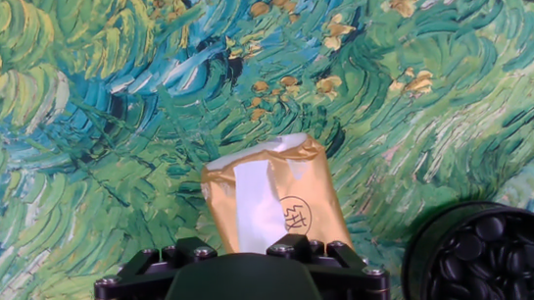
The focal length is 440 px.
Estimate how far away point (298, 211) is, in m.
0.315
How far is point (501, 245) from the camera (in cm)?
33.8
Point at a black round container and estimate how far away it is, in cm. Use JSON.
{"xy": [451, 225], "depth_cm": 33.7}
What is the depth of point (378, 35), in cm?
37.9
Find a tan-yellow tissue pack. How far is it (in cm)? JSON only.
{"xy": [267, 188], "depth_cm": 30.9}
